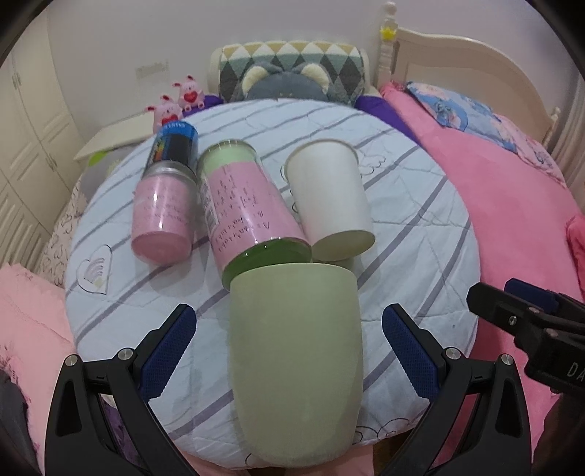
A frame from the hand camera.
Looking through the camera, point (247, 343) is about 9.7 cm away.
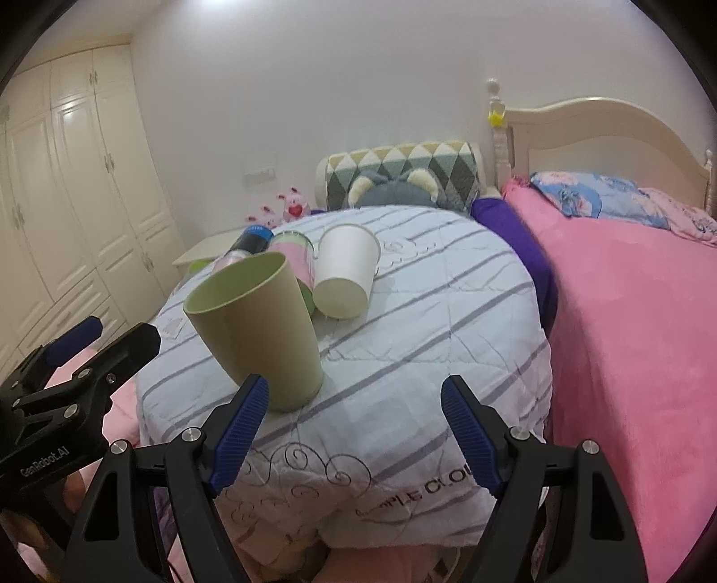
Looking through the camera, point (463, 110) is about 92.1 cm away.
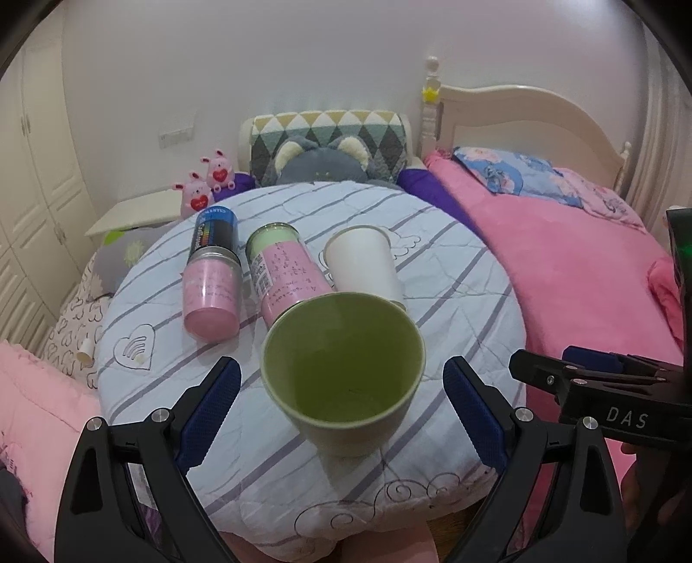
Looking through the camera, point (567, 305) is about 45.0 cm away.
